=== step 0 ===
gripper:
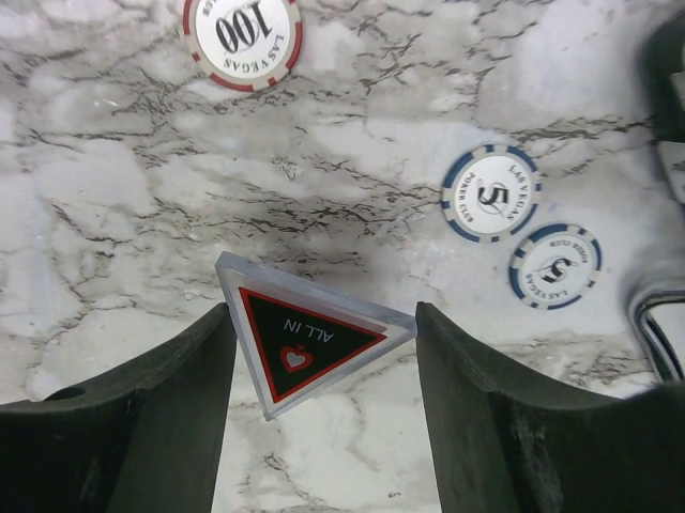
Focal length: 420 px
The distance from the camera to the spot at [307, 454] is 217 mm.
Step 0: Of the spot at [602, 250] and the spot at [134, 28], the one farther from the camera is the spot at [602, 250].
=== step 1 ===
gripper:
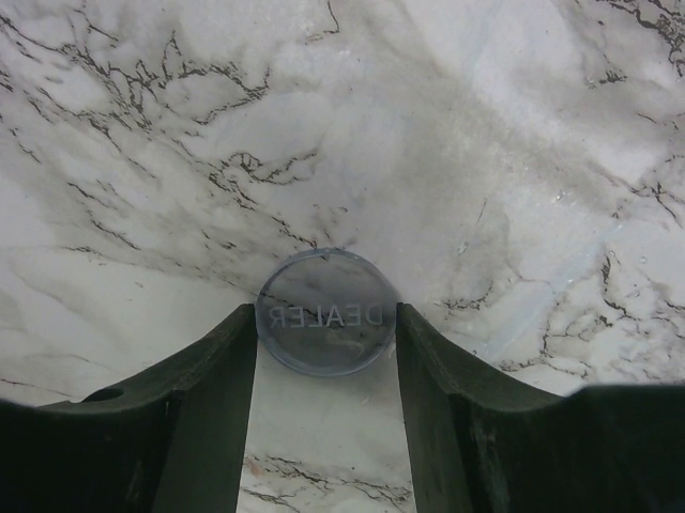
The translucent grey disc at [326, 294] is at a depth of 149 mm.
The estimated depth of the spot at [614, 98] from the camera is 127 mm.
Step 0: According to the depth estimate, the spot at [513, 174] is 167 mm from the camera.
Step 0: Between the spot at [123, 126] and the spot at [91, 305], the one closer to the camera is the spot at [123, 126].
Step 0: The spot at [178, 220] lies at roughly 168 mm from the camera.
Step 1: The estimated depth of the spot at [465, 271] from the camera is 147 mm.
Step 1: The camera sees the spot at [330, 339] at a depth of 156 mm.
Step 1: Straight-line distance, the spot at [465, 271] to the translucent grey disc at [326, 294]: 49 mm.
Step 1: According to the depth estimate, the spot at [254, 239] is 143 mm from the camera.
